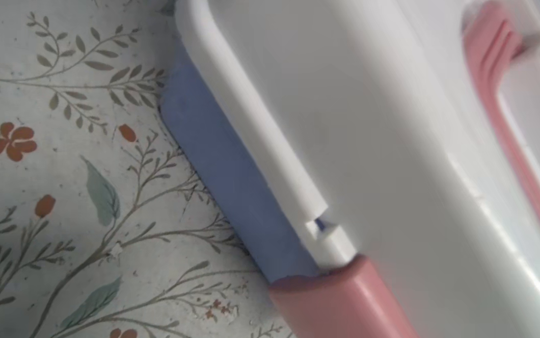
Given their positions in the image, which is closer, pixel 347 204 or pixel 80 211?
pixel 347 204

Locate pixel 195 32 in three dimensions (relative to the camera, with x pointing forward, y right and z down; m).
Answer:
(0.110, -0.024, -0.040)

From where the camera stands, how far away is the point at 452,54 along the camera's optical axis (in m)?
0.092

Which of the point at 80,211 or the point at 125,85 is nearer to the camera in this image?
the point at 80,211

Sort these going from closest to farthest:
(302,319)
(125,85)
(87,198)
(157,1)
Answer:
(302,319), (87,198), (125,85), (157,1)

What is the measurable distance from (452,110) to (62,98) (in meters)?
0.160

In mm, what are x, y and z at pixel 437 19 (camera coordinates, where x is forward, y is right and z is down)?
(92, 42, -35)

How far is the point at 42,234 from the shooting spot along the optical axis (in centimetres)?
14.0

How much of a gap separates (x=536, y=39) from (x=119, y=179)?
0.174 meters

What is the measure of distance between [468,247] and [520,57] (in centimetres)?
7.1

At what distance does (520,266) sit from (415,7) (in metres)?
0.065

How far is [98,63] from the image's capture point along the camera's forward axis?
0.563 feet

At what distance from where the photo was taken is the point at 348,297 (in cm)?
11.2

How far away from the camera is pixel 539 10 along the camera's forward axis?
12.9 cm

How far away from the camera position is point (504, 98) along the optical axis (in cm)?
12.5

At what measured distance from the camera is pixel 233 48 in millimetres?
109

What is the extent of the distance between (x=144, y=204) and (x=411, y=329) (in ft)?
0.409

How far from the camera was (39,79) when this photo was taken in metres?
0.155

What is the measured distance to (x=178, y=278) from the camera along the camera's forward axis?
0.165 m

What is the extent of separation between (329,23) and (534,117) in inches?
3.47

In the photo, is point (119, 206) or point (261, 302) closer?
point (119, 206)

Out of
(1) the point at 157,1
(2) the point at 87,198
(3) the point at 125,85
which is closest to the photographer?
(2) the point at 87,198

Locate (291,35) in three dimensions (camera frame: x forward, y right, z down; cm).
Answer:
(9.5, 0.5, -3.3)
